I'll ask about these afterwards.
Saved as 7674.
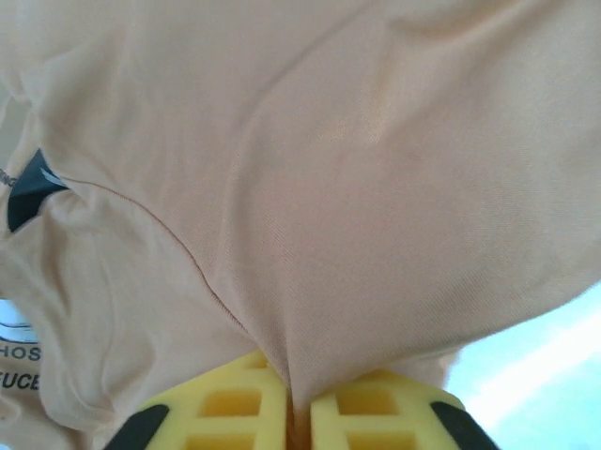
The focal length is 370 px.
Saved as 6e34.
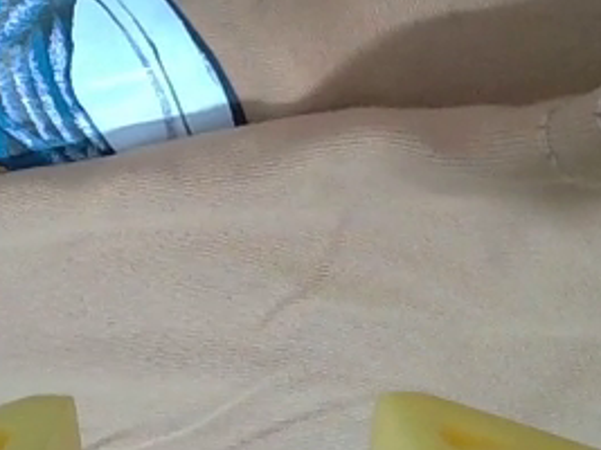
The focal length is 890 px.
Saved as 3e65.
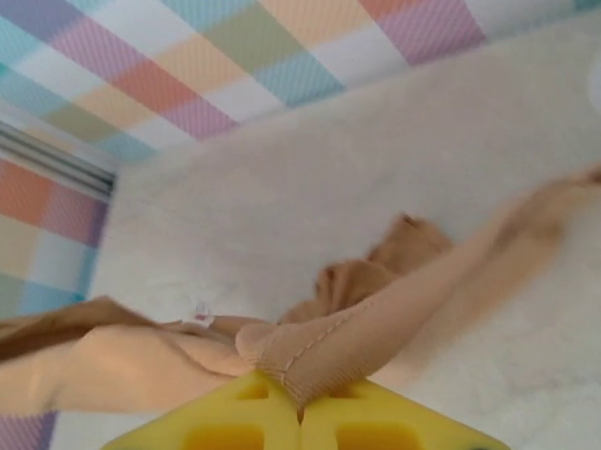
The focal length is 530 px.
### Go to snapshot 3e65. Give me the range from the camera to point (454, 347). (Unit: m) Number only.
0.456

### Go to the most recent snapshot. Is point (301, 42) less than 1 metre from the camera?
yes

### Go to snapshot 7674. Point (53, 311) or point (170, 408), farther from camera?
point (53, 311)

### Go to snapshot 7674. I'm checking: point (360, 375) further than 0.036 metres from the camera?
yes

